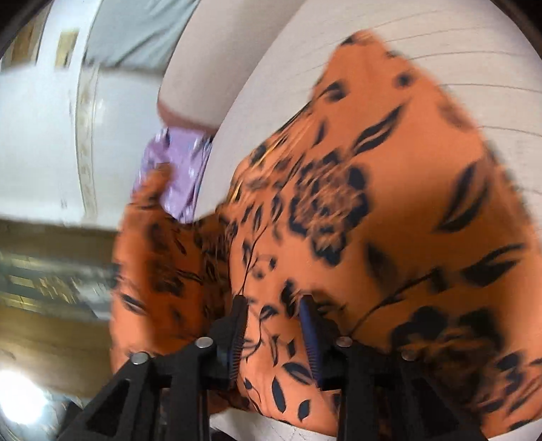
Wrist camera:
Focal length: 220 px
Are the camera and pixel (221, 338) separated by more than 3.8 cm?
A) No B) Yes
B)
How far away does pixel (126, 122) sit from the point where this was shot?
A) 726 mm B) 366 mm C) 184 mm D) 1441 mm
A)
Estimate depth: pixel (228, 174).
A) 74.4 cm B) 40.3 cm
B)
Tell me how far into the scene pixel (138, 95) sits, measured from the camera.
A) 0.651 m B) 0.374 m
A)
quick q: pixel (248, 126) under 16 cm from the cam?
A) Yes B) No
B)
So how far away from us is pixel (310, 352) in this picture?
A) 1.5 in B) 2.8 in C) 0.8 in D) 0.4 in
B)
